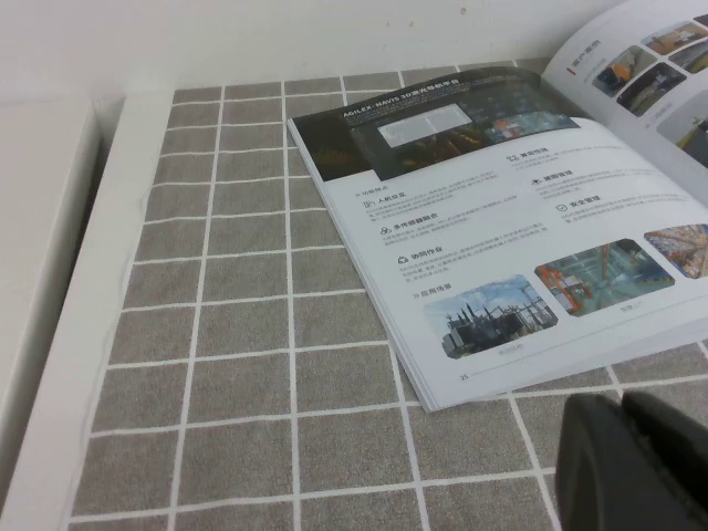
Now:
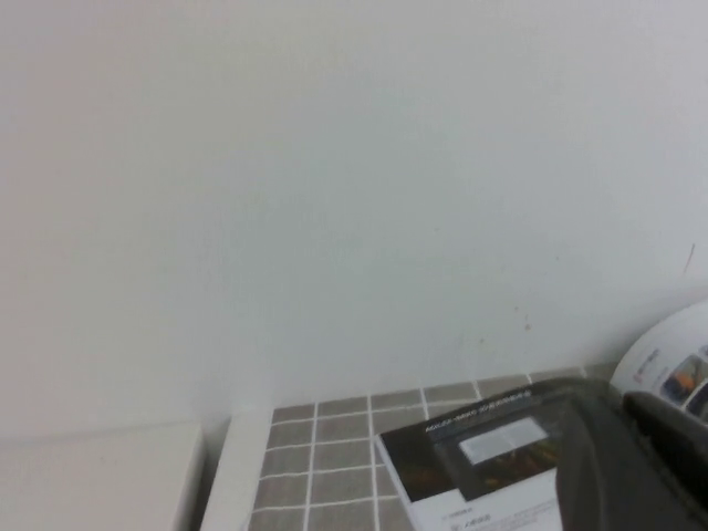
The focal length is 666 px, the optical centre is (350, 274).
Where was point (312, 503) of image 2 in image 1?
[218, 181]
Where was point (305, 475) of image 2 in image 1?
[211, 154]
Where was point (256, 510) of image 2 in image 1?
[156, 185]
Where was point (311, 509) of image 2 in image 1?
[217, 185]
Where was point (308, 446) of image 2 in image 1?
[214, 127]
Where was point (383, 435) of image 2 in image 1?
[296, 119]
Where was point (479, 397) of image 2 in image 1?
[403, 86]
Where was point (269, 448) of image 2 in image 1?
[170, 128]
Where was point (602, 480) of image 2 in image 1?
on the gripper
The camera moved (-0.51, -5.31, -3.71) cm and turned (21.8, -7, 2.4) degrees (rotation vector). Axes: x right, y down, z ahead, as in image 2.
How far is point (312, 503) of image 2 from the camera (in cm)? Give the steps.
Match in image 1: (218, 181)
Lens distortion: small
Corrected for the turn = (218, 181) rotated by (-21.8, 7, -2.4) degrees = (302, 442)
Disparity in y = 442 - 503 = -61 px
Pixels from centre = 442 - 274 = 168 px
Depth = (focal length · move down - pixels from centre · move ahead) / disparity = (666 · (-5.31) - 168 · (-3.71)) / (-61) = (-3536.46 - (-623.28)) / (-61) = -2913.18 / (-61) = 47.8 cm
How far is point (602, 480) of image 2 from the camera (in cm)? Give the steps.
Match in image 1: it moves with the camera, so can't triangulate
Depth by eye ≈ 8.4 cm
